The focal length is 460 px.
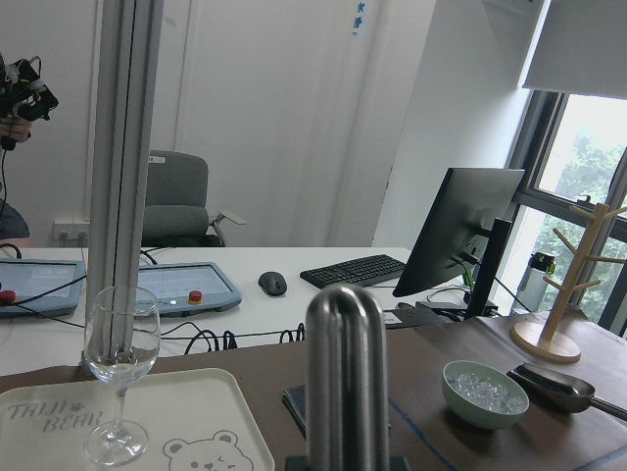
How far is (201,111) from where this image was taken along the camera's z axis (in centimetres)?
254.6

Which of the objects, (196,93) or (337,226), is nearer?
(196,93)

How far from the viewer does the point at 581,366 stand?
972 mm

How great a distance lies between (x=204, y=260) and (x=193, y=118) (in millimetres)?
1418

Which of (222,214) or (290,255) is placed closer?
(290,255)

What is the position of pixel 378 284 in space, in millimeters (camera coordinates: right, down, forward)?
(207, 146, 1456)

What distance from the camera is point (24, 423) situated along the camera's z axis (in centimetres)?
54.3

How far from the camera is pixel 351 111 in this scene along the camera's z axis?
261.0 centimetres

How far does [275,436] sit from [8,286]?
2.381ft

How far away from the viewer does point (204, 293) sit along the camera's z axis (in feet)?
3.628

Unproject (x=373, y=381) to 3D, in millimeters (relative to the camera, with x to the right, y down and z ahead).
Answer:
(13, 32, 102)

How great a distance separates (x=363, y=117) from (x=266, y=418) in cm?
213.5

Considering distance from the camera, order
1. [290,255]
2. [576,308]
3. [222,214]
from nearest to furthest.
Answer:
[576,308], [290,255], [222,214]

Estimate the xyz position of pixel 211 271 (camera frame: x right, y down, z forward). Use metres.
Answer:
(-0.280, 0.090, 1.240)

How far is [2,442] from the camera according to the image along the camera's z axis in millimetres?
513

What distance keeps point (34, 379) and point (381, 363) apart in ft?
2.179

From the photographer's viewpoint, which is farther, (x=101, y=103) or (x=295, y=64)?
(x=295, y=64)

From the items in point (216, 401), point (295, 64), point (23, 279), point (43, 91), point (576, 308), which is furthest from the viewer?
point (295, 64)

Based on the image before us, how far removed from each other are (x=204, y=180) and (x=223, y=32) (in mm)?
822

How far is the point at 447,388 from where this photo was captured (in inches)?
27.87

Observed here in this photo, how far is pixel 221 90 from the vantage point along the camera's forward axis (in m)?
2.553

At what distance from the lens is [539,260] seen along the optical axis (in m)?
1.299

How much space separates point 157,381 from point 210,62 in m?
2.178
